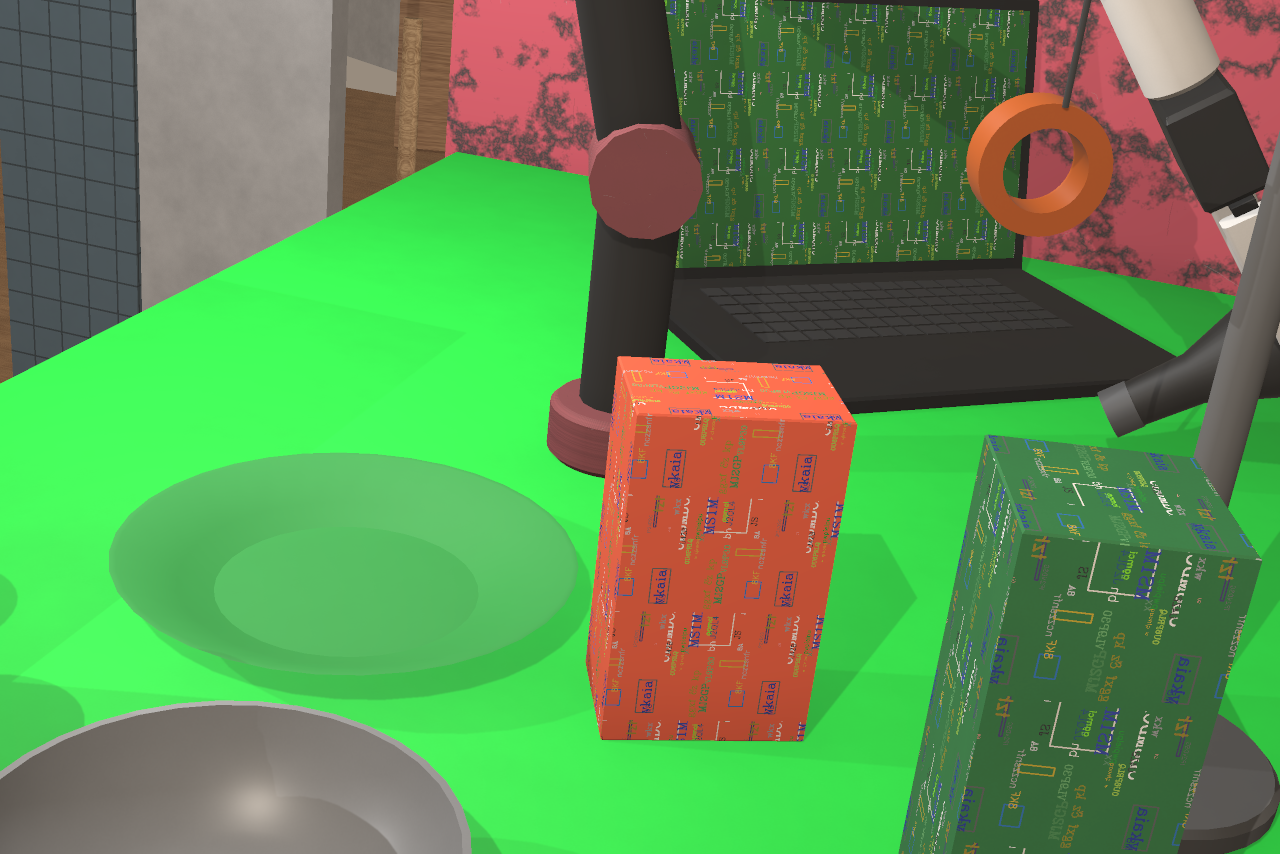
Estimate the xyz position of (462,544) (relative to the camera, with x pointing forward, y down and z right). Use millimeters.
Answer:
(826, 60, -90)

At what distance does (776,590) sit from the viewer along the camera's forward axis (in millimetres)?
673

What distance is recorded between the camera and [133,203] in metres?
2.441

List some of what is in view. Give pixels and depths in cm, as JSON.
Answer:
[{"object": "plate", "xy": [343, 563], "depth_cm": 80.1}]

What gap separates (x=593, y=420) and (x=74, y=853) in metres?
0.420

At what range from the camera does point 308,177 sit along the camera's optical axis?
74.34 inches

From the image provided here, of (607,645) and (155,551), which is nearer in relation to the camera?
(607,645)

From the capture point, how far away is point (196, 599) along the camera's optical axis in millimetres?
749

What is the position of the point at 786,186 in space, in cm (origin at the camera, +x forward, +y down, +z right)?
(126.0, -18.6, 11.4)

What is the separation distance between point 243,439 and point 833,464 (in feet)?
1.347

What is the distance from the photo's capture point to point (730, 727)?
0.699 metres

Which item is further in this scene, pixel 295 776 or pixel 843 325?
pixel 843 325

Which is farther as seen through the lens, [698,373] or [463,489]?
[463,489]

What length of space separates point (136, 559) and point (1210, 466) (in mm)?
474

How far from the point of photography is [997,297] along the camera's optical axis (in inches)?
50.33

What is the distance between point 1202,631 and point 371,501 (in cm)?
47.0

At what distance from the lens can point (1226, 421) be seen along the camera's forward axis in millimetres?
636

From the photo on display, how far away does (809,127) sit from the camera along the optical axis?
4.126 ft
